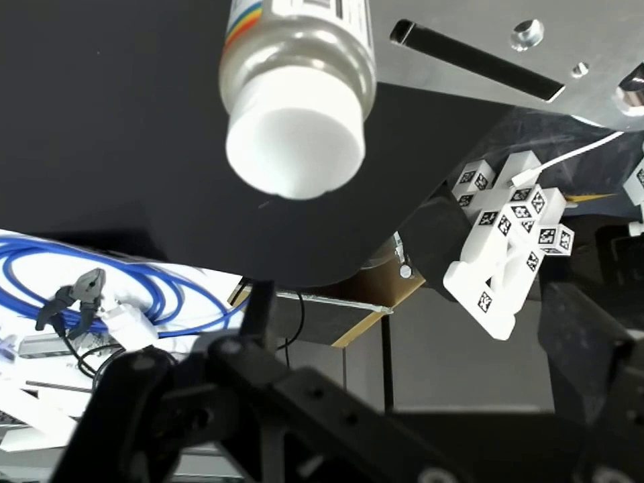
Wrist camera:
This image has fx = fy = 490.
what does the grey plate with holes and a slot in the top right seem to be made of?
metal

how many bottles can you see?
just one

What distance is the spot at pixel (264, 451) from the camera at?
3.8 inches

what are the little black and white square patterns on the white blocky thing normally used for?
they're markers that let a camera track where something is and how it's turned.

